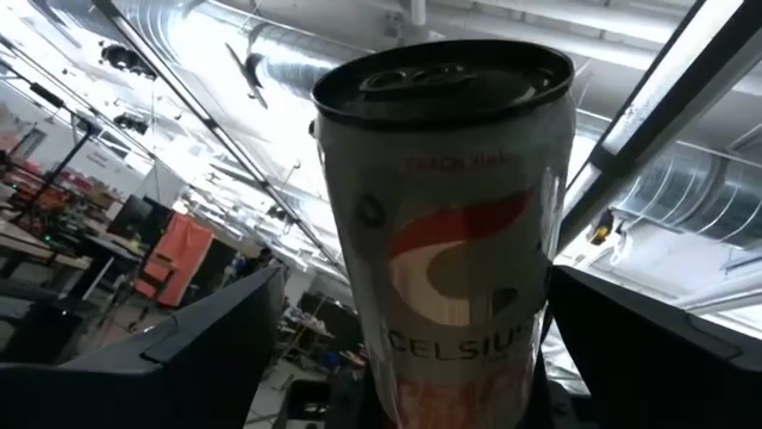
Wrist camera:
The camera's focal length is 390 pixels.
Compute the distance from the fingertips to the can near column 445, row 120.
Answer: approx. 0.053 m
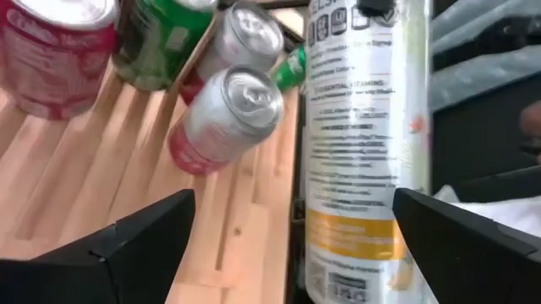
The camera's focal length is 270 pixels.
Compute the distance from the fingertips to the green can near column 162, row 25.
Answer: approx. 0.176 m
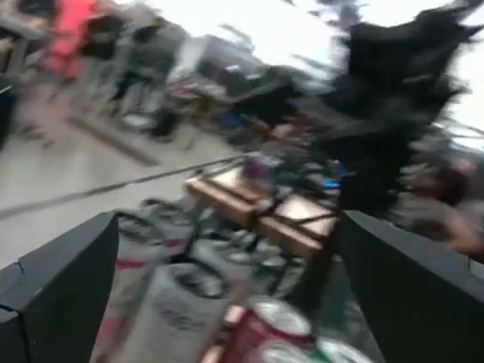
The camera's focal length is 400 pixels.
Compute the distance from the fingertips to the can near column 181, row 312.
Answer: approx. 0.208 m
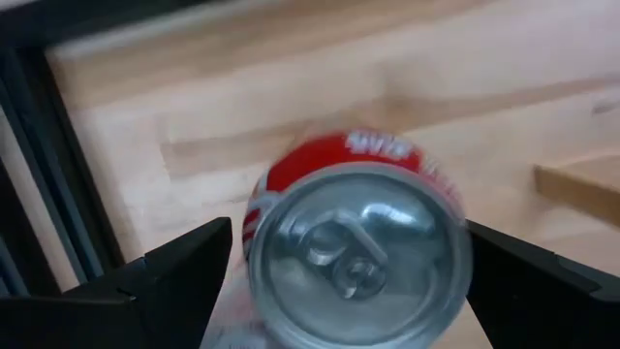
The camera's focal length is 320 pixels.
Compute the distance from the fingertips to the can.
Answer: approx. 0.034 m
